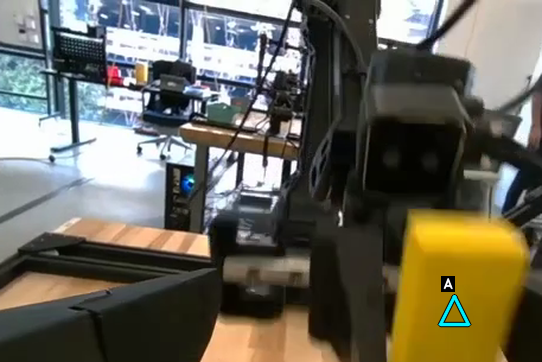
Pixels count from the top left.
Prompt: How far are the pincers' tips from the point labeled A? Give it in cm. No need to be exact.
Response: The gap is 3 cm.

